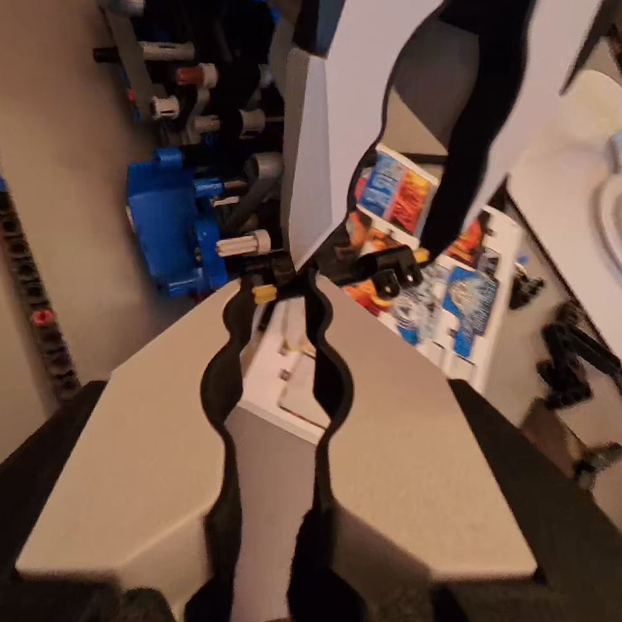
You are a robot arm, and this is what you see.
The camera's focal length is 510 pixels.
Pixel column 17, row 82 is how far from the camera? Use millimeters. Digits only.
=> 184
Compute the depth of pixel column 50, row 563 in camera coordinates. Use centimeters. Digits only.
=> 6.0
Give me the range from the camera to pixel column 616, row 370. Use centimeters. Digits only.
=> 26.5
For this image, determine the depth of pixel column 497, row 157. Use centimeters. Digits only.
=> 16.1
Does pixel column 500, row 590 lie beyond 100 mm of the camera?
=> No
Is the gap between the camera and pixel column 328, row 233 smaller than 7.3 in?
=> Yes
